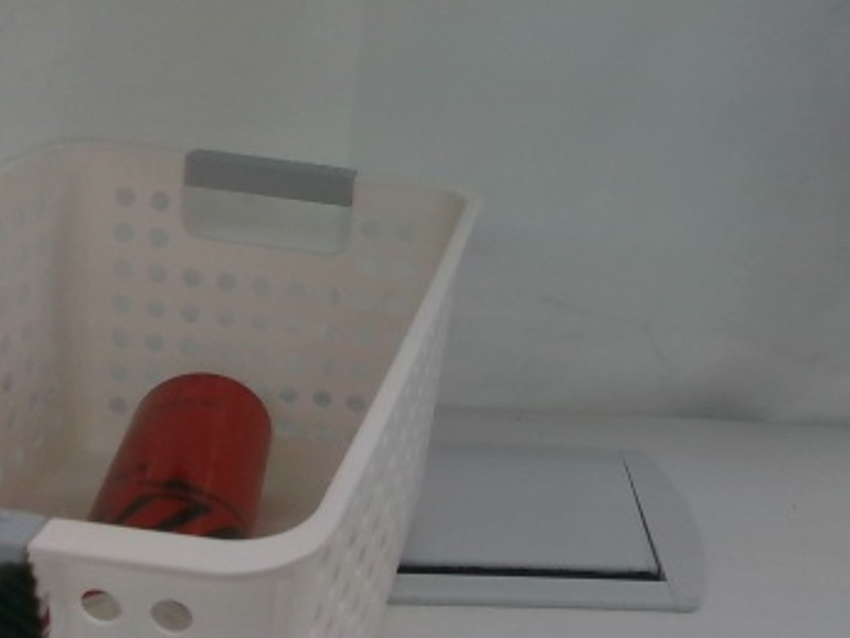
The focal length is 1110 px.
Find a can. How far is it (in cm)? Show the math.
Pixel: (186, 454)
Edges: (122, 441), (265, 469)
Size in pixels = √((265 - 122)² + (469 - 441)²) = 146 px
Physical size ≈ 5.3 cm
Distance from the camera = focal length · physical size / size in pixels = 1110 · 5.3 / 146 = 40.3 cm
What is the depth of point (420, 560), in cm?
43.5
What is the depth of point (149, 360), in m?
0.48
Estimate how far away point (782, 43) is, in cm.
52.9
